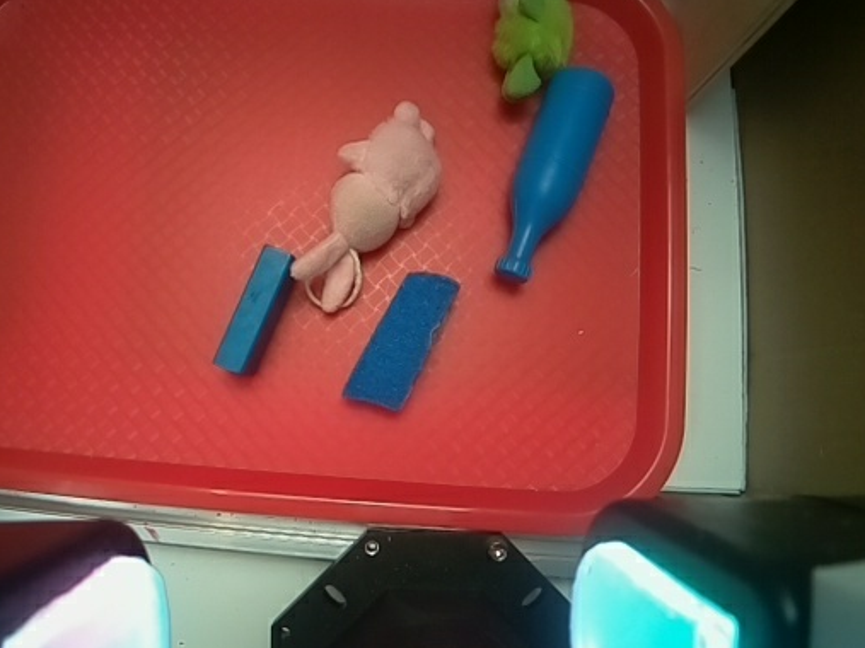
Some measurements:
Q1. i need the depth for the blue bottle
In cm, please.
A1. The estimated depth of the blue bottle from the camera is 26.4 centimetres.

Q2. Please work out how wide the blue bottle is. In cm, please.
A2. Side to side, the width of the blue bottle is about 3.2 centimetres.

